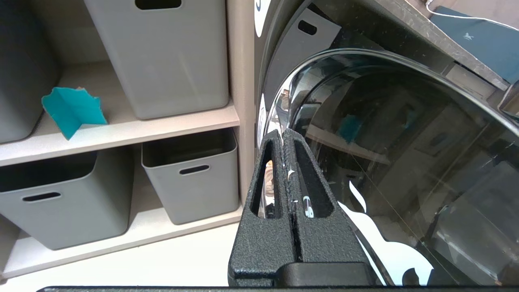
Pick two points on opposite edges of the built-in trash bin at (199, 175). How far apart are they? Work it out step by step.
Actual span ~ 23.3 cm
Edge pixels: (153, 184), (236, 169)
Apparent span = sqrt((236 - 153)**2 + (184 - 169)**2) = 84 px
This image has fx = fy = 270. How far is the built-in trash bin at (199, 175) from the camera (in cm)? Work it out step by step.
Depth = focal length * actual span / apparent span = 270 * 23.3 / 84 = 74.9 cm
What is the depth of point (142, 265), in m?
0.823
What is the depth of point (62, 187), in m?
0.643
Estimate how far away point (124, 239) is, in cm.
84.5
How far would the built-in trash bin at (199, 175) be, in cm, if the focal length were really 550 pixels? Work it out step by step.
Depth = focal length * actual span / apparent span = 550 * 23.3 / 84 = 152.6 cm
